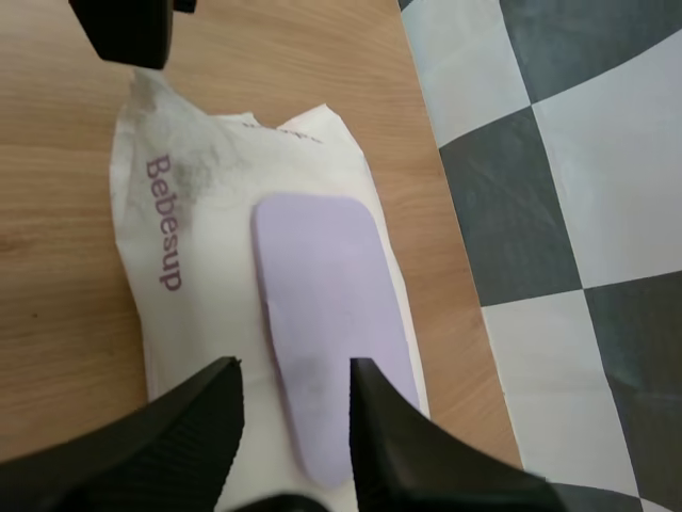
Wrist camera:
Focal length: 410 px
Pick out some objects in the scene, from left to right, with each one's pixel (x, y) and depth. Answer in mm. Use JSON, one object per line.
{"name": "white wet wipes package", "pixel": [187, 182], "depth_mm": 149}
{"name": "black and white checkered mat", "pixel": [556, 124], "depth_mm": 328}

